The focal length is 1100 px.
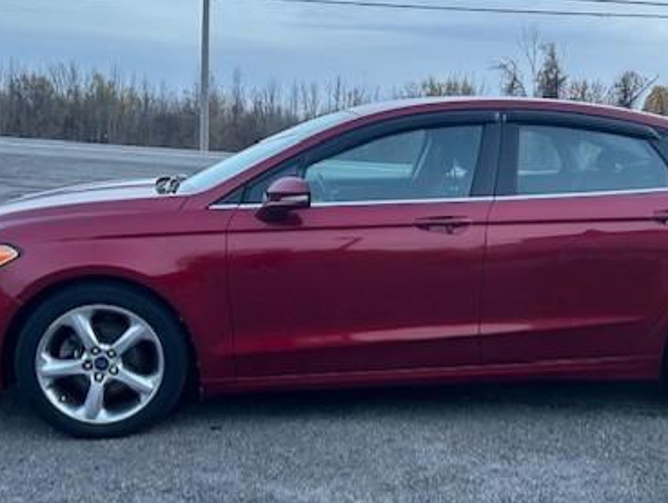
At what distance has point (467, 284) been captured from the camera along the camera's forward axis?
5.22 metres

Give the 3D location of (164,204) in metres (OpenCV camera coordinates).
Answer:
(-0.79, -0.22, 5.23)

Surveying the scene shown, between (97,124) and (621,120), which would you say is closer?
(621,120)

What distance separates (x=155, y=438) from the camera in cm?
508

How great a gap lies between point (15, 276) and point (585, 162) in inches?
109

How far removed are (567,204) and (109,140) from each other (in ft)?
129

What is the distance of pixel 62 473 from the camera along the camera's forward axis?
4.63 m

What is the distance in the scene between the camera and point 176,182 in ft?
19.4

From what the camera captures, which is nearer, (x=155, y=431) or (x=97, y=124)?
(x=155, y=431)

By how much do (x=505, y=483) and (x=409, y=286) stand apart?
1138 millimetres

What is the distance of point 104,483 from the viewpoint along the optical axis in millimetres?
4493

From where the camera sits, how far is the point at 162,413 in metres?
5.16

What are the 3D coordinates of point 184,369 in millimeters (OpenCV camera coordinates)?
(-696, 551, 5168)

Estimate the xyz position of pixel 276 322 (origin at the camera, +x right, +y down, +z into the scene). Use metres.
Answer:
(-0.27, 0.33, 5.16)

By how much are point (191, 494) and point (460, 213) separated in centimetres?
185

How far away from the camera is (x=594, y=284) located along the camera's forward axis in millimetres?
5299

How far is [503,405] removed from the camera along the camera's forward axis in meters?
5.64

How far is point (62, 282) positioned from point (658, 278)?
2.84 m

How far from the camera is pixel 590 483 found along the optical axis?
4460mm

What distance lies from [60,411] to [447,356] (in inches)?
71.4
